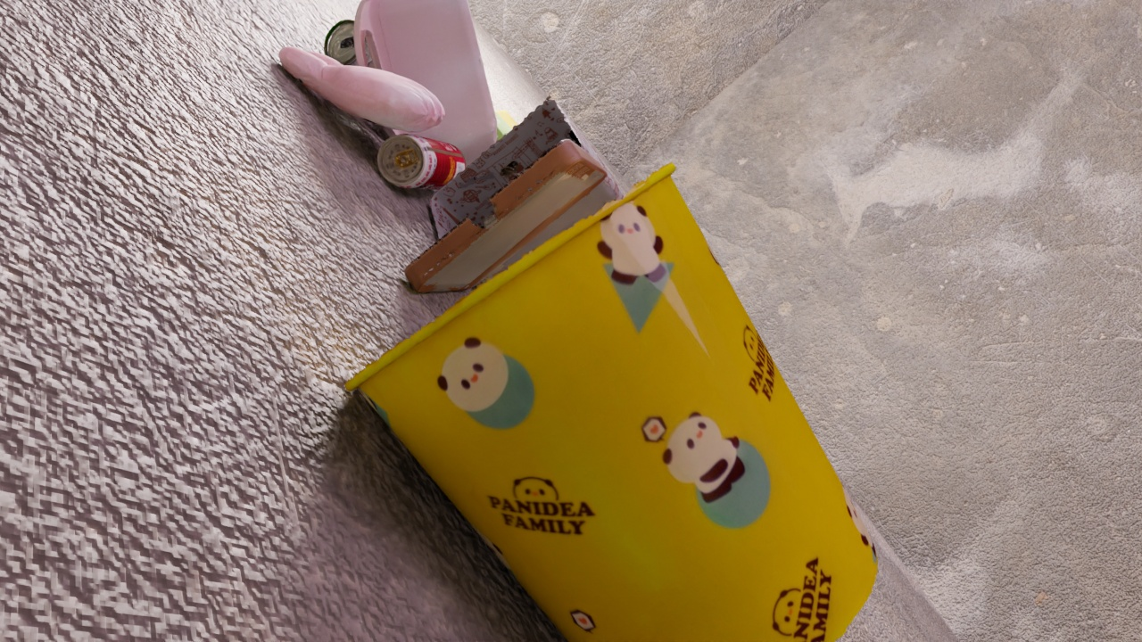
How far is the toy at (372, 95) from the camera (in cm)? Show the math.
Edges: (279, 58), (445, 114)
Actual size ≈ 17.3 cm
Apparent size = √((445 - 279)² + (114 - 58)²) = 175 px
Focal length ≈ 820 px
Distance = focal length × actual size / apparent size = 820 × 17.3 / 175 = 81.1 cm
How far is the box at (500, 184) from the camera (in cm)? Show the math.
Edges: (410, 285), (591, 146)
Actual size ≈ 21.6 cm
Apparent size = √((591 - 410)² + (285 - 146)²) = 228 px
Distance = focal length × actual size / apparent size = 820 × 21.6 / 228 = 77.7 cm
